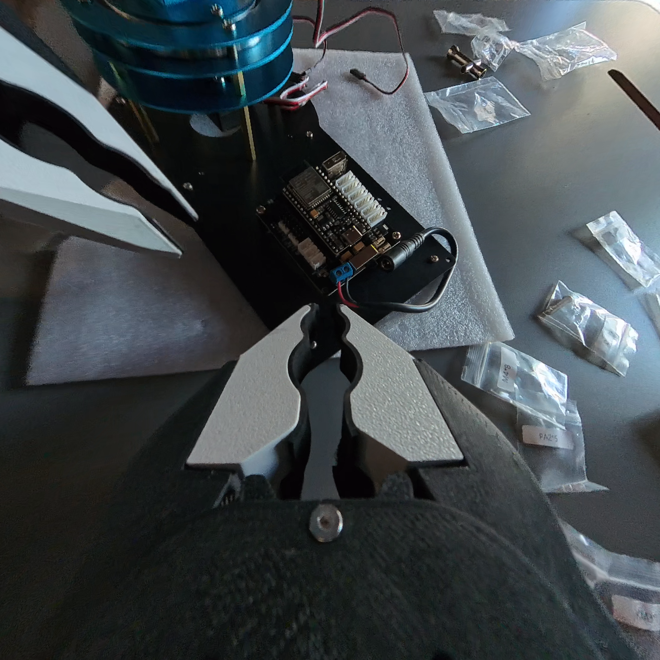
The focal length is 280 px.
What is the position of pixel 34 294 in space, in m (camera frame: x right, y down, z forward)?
(-0.177, -0.021, 0.166)

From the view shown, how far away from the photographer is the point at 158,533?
5.2cm

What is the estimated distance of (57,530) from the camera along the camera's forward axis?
0.419ft

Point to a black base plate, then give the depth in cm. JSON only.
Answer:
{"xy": [221, 185], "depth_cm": 19.3}

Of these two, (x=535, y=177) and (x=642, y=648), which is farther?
(x=535, y=177)

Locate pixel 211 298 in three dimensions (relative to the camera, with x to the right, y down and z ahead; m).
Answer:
(-0.073, -0.020, 0.172)

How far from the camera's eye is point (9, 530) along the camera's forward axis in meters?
0.126

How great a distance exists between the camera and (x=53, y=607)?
0.118m

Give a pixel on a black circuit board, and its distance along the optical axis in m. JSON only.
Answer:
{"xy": [332, 221], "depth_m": 0.154}

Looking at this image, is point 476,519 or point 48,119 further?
point 48,119

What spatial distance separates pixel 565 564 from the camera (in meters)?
0.048

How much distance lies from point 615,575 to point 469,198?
0.816 feet

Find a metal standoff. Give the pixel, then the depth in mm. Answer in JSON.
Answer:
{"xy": [466, 64], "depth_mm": 283}

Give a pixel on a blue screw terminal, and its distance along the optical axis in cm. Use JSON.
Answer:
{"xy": [343, 271], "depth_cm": 15.3}

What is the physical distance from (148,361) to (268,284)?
0.080 m

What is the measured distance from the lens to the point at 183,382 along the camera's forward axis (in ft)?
0.511

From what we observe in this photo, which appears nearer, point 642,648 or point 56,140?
point 642,648

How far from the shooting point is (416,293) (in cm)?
17.7

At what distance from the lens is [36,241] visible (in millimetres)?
132

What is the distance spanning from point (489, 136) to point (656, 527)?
307 millimetres

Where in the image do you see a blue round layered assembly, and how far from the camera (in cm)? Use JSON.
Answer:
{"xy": [185, 53], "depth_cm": 14.1}

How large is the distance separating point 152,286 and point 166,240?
0.145 feet

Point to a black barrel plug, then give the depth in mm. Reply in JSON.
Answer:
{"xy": [403, 250], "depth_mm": 169}
